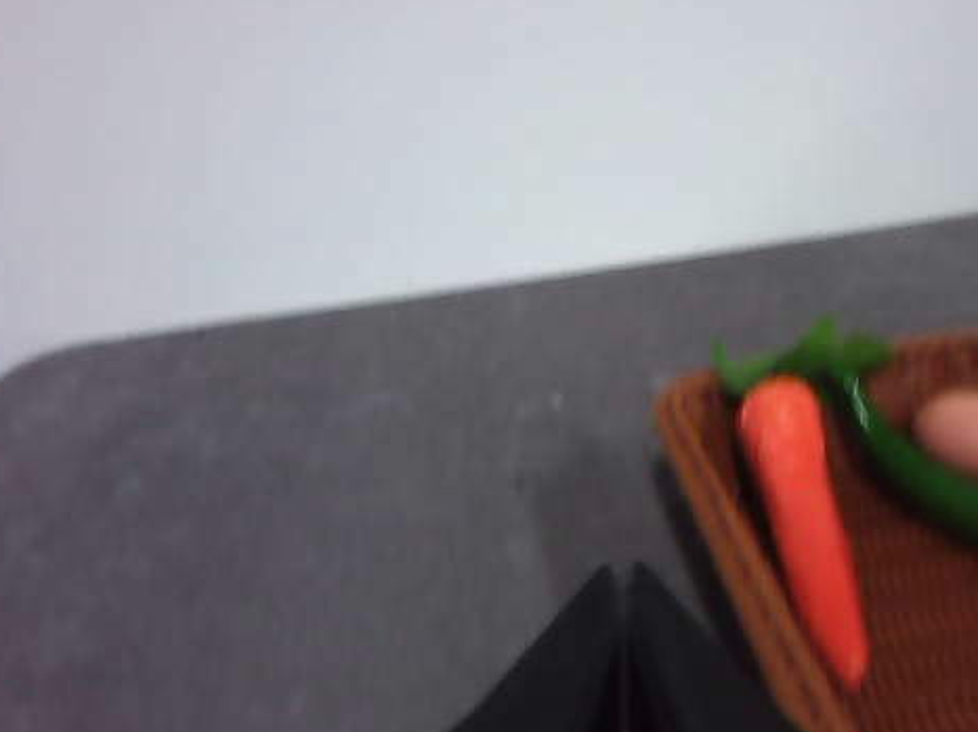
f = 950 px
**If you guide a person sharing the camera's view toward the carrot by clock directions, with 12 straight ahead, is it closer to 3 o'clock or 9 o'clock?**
3 o'clock

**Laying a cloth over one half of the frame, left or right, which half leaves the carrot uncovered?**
left

